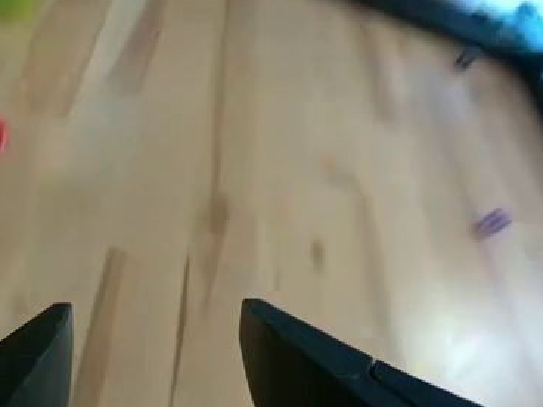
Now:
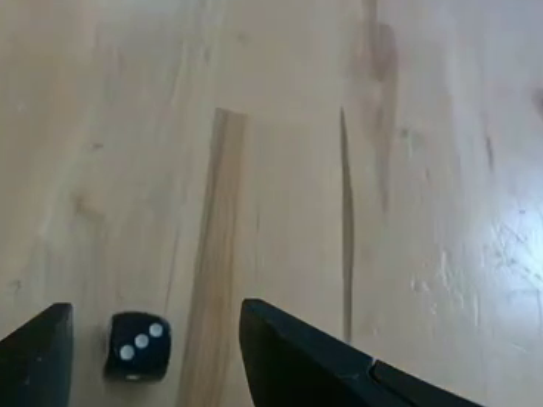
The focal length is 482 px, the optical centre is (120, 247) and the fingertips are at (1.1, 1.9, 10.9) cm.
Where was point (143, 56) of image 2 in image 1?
[68, 209]
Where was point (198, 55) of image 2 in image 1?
[102, 207]
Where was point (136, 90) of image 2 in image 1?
[60, 232]
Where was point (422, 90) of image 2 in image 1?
[240, 241]
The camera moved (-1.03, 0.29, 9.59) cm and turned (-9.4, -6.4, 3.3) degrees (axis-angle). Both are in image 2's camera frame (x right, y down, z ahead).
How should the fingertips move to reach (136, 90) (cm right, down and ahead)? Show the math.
Same point in image 1: (60, 232)
Lens distortion: small
Without the rotation = (60, 232) rotated by (9.4, 6.4, -3.3) degrees = (111, 154)
Parallax in y = 154 - 90 = 64 px
Pixels from centre = 154 - 247 = -93 px
Depth = (focal length * move down - pixels from centre * move ahead) / parallax = (482 * 0.29 - (-93) * 9.59) / 64 = (139.78 - (-891.87)) / 64 = 1031.65 / 64 = 16.1 cm
Right of the camera = (x - centre x) * depth / focal length = (136 - 120) * 16.1 / 482 = 0.5 cm
Down from the camera = (y - centre y) * depth / focal length = (90 - 247) * 16.1 / 482 = -5.2 cm
Offset = (right, down, depth) - fingertips = (0.5, -5.2, 16.1) - (1.1, 1.9, 10.9) = (-0.6, -7.1, 5.2) cm
Between the fingers? no
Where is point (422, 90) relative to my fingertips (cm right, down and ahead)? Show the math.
Same point in image 1: (240, 241)
Lens distortion: small
Without the rotation = (240, 241) rotated by (9.4, 6.4, -3.3) degrees = (299, 150)
Parallax in x = 299 - 422 = -123 px
Pixels from centre = 299 - 120 = 179 px
Depth = (focal length * move right - pixels from centre * move ahead) / parallax = (482 * (-1.03) - 179 * 9.59) / (-123) = (-496.46 - 1716.61) / (-123) = -2213.07 / (-123) = 18.0 cm
Right of the camera = (x - centre x) * depth / focal length = (422 - 120) * 18.0 / 482 = 11.3 cm
Down from the camera = (y - centre y) * depth / focal length = (90 - 247) * 18.0 / 482 = -5.9 cm
Offset = (right, down, depth) - fingertips = (11.3, -5.9, 18.0) - (1.1, 1.9, 10.9) = (10.2, -7.8, 7.1) cm
Between the fingers? no
